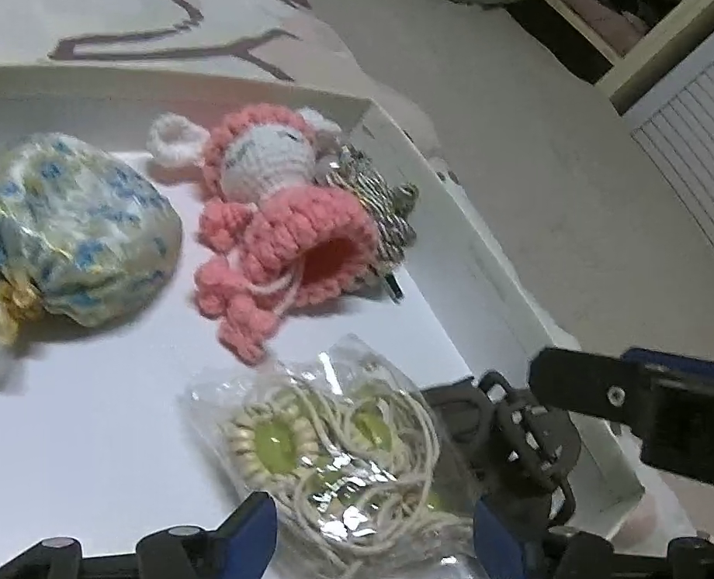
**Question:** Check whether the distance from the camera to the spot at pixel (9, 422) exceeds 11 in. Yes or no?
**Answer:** No

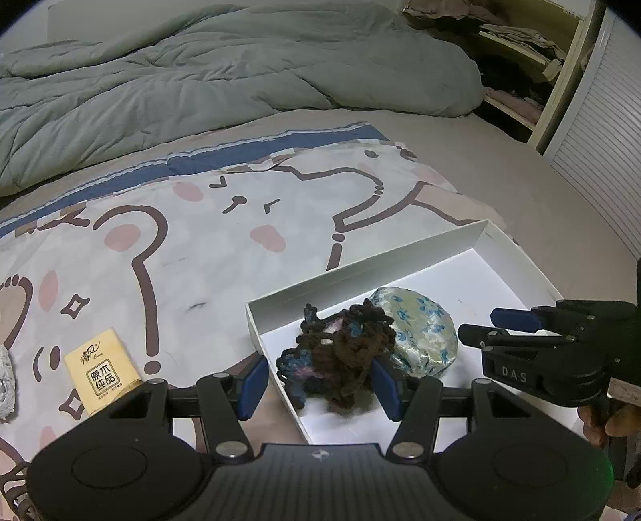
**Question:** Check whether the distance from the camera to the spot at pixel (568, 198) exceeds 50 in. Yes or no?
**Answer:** No

